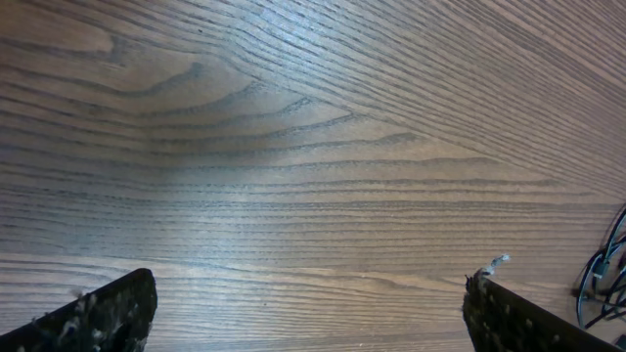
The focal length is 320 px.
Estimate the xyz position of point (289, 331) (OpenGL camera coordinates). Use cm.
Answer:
(-2.0, -12.8, -26.2)

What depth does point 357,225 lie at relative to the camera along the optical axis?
0.239 m

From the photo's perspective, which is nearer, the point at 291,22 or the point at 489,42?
the point at 291,22

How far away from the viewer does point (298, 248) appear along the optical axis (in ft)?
0.750

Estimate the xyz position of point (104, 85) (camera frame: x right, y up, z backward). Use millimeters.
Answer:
(-99, 43, -148)

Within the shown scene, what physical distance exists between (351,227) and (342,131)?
76 millimetres

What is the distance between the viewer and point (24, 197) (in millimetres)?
155

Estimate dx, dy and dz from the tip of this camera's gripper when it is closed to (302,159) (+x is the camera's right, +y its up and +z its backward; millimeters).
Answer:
(-6, 45, -105)

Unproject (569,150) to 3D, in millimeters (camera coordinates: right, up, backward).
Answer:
(237, 25, -292)

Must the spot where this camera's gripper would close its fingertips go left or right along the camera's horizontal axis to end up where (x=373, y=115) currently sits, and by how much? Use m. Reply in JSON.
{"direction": "right", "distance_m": 0.039}

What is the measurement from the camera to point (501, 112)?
24.3 cm

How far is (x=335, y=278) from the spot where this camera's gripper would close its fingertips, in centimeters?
16.6

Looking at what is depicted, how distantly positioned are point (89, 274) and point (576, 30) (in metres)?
0.370

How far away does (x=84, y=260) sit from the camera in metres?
0.178

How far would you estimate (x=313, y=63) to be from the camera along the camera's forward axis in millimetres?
178

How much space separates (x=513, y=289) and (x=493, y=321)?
34.9 cm

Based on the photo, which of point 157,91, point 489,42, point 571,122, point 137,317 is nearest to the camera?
point 137,317

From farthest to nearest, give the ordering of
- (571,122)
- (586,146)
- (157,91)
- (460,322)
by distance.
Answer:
(460,322)
(586,146)
(571,122)
(157,91)

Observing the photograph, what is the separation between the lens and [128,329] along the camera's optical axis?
0.082m

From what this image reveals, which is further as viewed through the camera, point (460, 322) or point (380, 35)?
point (460, 322)

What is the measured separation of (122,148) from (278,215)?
0.321ft

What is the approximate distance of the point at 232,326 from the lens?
23.7cm

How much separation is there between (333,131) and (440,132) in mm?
86

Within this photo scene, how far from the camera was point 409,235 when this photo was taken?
0.263m

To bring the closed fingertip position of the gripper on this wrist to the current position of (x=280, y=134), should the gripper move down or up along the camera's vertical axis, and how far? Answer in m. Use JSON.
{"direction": "up", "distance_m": 0.059}

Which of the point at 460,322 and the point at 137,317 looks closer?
the point at 137,317

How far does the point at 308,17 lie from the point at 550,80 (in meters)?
0.204
